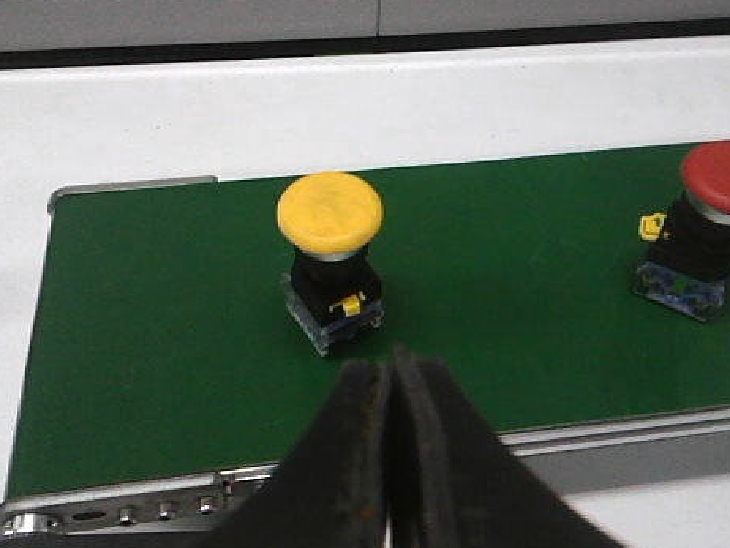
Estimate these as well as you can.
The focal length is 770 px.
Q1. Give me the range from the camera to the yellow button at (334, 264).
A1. 28.5 centimetres

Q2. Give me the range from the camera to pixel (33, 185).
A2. 47.3 centimetres

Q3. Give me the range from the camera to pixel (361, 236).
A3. 27.0 centimetres

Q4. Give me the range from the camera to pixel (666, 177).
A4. 38.7 centimetres

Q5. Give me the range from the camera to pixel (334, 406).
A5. 10.0 centimetres

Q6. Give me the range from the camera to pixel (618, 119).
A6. 51.3 centimetres

